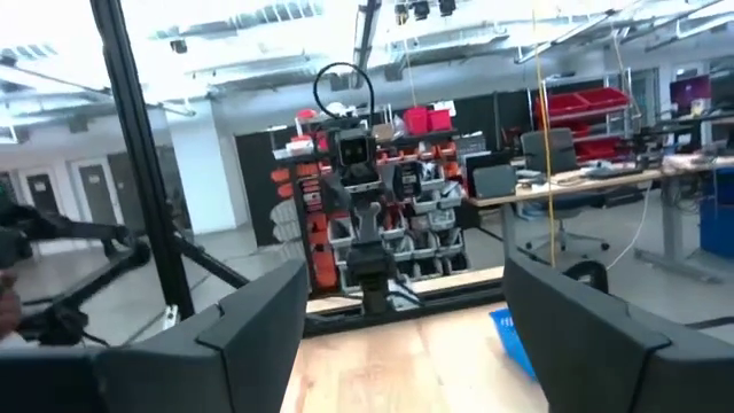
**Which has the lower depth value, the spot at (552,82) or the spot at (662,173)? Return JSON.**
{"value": "spot at (662,173)"}

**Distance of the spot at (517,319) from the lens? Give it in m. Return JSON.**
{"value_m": 0.10}

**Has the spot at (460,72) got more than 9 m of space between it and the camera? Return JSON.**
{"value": false}

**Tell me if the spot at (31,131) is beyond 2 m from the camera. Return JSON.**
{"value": true}

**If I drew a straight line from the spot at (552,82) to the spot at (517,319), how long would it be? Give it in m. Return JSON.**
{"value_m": 5.66}

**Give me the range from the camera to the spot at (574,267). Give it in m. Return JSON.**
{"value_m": 0.71}

